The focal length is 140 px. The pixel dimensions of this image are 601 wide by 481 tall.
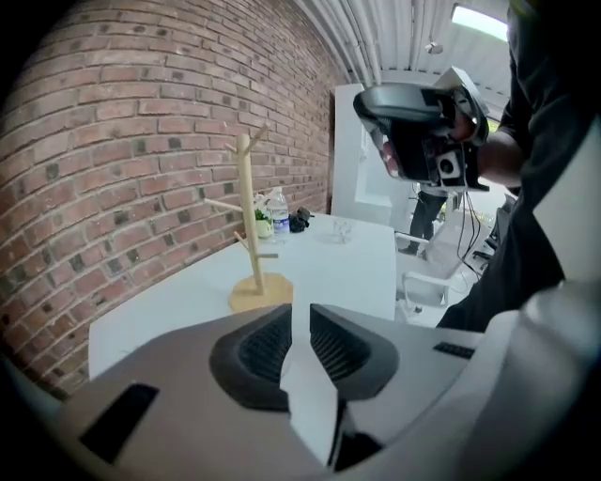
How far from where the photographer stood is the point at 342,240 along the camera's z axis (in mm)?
580

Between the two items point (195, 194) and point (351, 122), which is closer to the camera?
point (195, 194)

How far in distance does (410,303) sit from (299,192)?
3.430 ft

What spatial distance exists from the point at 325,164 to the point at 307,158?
0.387m

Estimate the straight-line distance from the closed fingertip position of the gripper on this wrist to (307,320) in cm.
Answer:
20.0

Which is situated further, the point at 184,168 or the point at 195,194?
the point at 195,194

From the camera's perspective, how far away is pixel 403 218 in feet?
7.491

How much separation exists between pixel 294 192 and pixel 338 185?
2.070ft

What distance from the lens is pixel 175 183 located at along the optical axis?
33.6 centimetres

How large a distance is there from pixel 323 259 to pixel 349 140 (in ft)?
4.103

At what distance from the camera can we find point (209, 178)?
434 millimetres

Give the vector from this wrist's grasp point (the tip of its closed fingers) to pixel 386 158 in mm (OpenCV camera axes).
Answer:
(93, -146, 27)

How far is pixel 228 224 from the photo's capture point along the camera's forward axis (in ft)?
1.812

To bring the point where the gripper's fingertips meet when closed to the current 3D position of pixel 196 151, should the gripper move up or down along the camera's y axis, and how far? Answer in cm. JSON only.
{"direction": "up", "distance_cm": 33.9}

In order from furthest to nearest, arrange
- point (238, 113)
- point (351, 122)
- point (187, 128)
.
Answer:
1. point (351, 122)
2. point (238, 113)
3. point (187, 128)

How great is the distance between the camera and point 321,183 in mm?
1300

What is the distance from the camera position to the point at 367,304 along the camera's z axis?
0.300 m

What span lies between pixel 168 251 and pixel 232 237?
0.862 ft

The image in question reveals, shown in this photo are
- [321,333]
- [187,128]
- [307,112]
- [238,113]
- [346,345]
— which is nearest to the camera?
[346,345]

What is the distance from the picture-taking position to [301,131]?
0.825m

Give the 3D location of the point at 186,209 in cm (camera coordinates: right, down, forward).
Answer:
(-37.1, -9.4, 38.9)

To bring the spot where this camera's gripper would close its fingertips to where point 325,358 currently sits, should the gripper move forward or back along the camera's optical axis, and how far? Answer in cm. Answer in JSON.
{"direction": "back", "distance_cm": 2.7}

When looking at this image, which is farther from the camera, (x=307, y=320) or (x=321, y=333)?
(x=307, y=320)

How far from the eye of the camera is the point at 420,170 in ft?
0.392

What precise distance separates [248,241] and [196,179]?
34.7cm

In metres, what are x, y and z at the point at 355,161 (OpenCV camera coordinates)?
(0.525, -0.728, 1.187)

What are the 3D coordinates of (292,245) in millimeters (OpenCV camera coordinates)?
(-28, 29, 565)
